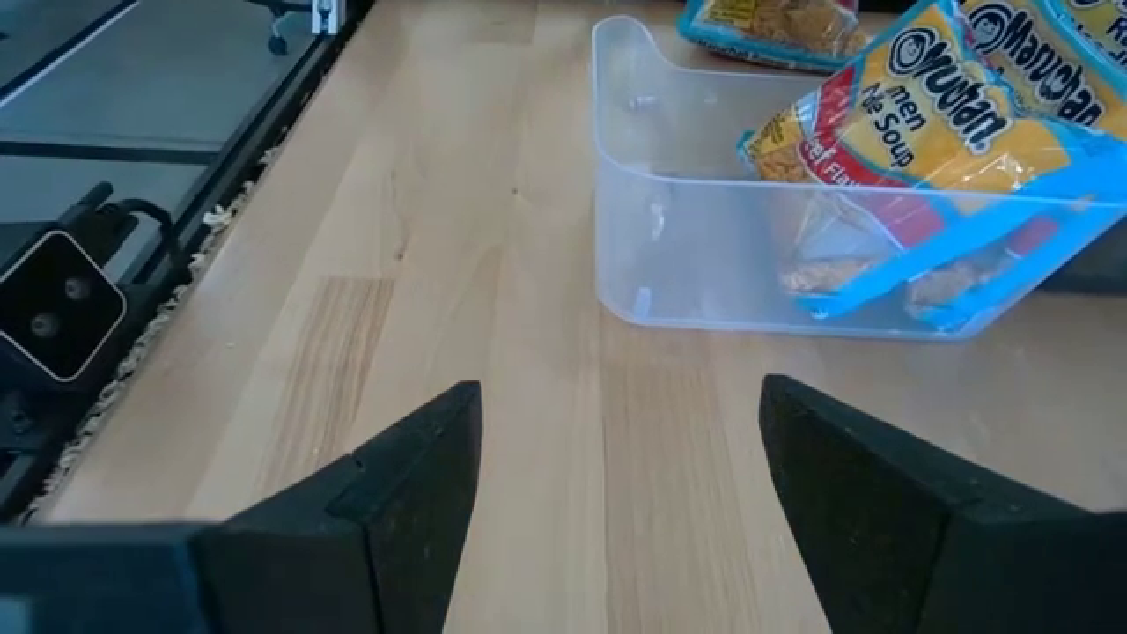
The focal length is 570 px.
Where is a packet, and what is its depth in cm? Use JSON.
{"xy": [909, 124], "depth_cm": 22.1}
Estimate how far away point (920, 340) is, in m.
0.26
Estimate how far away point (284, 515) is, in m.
0.06
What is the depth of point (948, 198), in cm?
19.3
